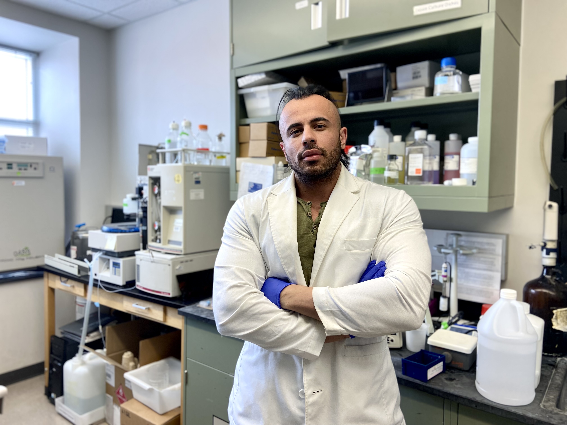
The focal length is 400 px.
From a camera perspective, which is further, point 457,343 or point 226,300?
point 457,343

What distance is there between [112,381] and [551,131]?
8.86ft

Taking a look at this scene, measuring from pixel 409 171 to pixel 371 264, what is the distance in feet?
2.18

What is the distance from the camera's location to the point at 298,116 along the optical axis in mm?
1219

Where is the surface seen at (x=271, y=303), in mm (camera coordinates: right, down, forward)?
(-34, 251, 1093)

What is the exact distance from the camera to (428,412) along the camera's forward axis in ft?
4.11

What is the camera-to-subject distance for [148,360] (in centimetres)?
229

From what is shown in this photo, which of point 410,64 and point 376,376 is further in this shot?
point 410,64

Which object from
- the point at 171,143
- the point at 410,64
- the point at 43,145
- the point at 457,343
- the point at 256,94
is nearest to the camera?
the point at 457,343

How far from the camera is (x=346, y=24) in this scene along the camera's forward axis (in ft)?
5.30

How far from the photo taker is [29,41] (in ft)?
11.2

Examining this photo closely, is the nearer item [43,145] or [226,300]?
[226,300]

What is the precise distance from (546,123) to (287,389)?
1473 millimetres

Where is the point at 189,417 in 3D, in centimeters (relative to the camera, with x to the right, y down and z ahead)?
(-45, 98, 190)

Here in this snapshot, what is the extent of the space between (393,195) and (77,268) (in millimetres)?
2212

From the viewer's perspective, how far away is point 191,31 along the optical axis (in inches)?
113

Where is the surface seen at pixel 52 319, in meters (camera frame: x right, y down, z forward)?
(-1.68, 0.78, 2.88)

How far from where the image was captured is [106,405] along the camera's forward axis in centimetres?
253

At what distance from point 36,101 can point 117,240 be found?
2.36 meters

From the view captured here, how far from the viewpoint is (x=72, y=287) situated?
2.66 m

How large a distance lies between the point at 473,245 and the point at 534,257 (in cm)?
24

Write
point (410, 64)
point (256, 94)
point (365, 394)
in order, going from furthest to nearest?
point (256, 94) > point (410, 64) > point (365, 394)

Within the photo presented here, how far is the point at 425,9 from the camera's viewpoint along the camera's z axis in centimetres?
144
